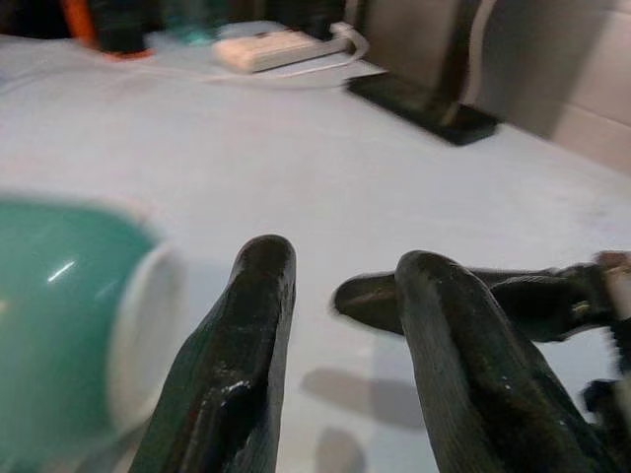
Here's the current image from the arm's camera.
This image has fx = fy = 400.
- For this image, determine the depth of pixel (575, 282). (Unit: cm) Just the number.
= 12.6
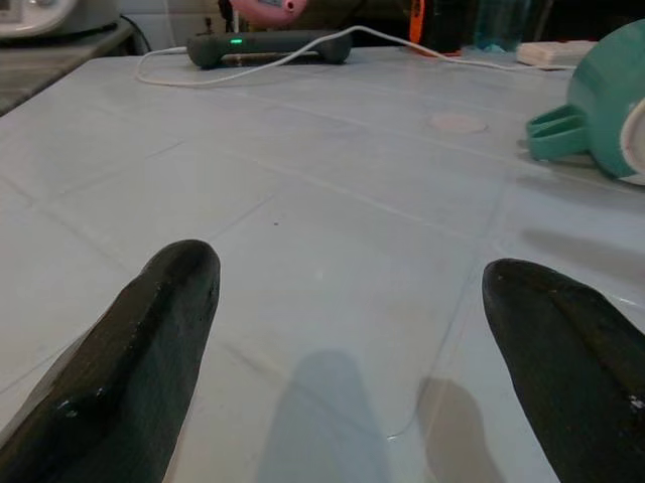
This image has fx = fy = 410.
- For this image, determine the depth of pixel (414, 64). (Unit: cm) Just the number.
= 53.2
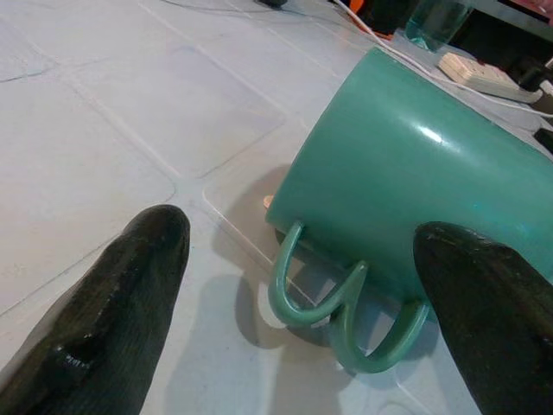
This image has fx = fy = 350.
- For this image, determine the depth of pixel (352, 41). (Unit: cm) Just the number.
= 43.3
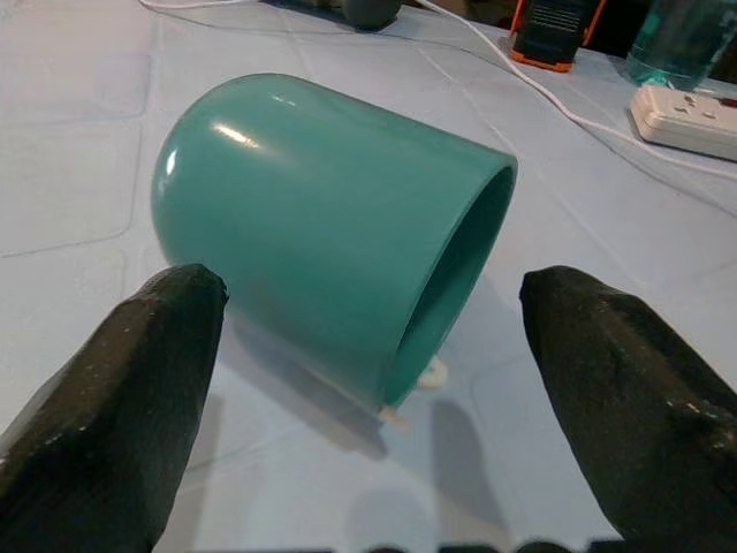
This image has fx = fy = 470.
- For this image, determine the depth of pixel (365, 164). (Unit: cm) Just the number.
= 10.8
